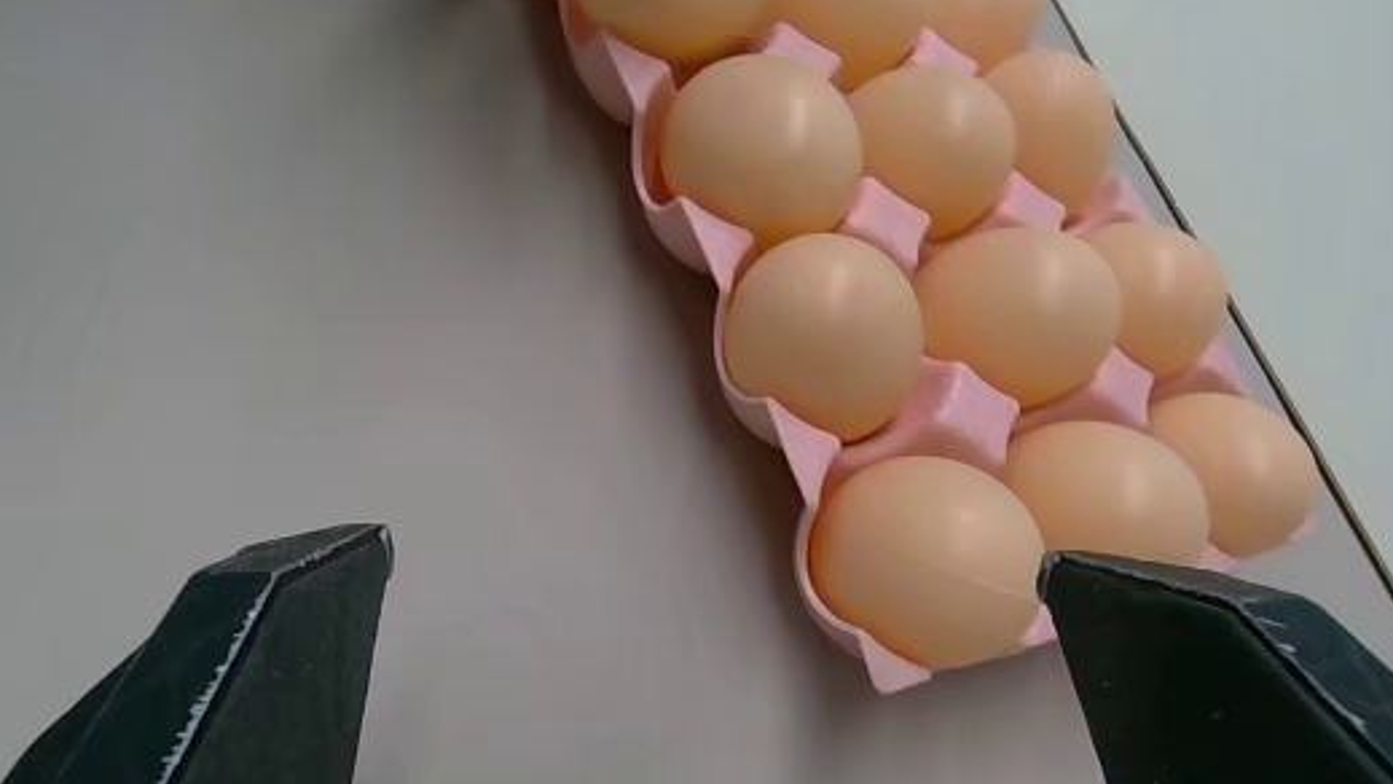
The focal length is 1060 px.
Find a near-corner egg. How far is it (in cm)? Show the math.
Pixel: (1104, 487)
Edge pixels: (1004, 477), (1207, 501)
Apparent size = sqrt((1207 - 1004)^2 + (501 - 477)^2) = 204 px
True size: about 4.1 cm
Distance from the camera = focal length * true size / apparent size = 1060 * 4.1 / 204 = 21.3 cm
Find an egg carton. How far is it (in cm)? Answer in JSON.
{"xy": [956, 414], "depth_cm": 20.9}
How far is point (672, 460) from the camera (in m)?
0.219
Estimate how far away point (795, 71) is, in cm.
21.5
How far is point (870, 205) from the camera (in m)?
0.223
